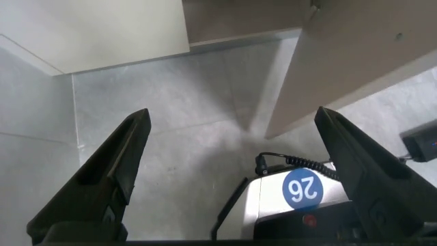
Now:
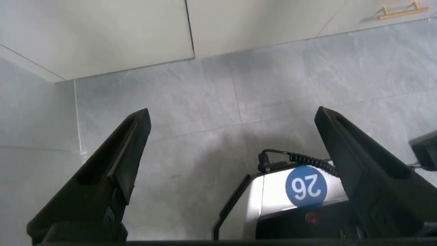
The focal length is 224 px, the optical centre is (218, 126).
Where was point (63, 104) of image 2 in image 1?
[61, 97]
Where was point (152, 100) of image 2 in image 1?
[149, 95]
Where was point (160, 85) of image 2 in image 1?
[157, 81]
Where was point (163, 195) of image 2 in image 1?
[160, 188]
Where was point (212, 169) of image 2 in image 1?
[209, 162]
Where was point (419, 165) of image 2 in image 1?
[410, 157]
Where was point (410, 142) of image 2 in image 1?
[401, 135]
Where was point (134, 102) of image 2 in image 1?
[131, 97]
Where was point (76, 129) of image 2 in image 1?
[74, 123]
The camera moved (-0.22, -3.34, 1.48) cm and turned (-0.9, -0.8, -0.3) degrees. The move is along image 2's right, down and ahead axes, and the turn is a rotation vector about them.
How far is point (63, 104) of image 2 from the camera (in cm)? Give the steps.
Same point in image 1: (61, 97)
Lens distortion: small
Corrected for the turn = (61, 97) rotated by (0.9, 0.8, 0.3) degrees = (65, 93)
Parallax in y = 93 − 104 = -11 px
Pixels from centre = 93 − 126 = -33 px
Depth = (focal length × move down − pixels from centre × move ahead) ÷ parallax = (224 × (-3.34) − (-33) × 1.48) ÷ (-11) = (-748.16 − (-48.84)) ÷ (-11) = -699.32 ÷ (-11) = 63.6 cm
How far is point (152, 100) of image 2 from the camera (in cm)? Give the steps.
Same point in image 1: (149, 95)
Lens distortion: small
Corrected for the turn = (149, 95) rotated by (0.9, 0.8, 0.3) degrees = (152, 91)
Parallax in y = 91 − 100 = -9 px, too small to triangulate
Estimated depth ≈ 77.2 cm
